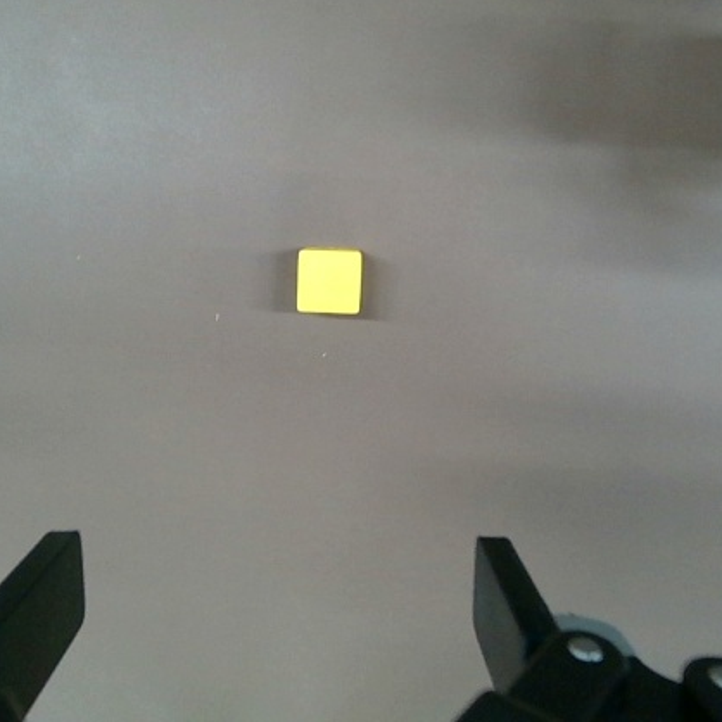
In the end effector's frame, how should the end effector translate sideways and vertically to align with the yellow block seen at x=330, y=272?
right: 1.6cm and up: 4.7cm
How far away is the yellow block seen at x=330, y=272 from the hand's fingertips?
37.3cm
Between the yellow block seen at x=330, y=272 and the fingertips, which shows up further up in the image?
the yellow block seen at x=330, y=272
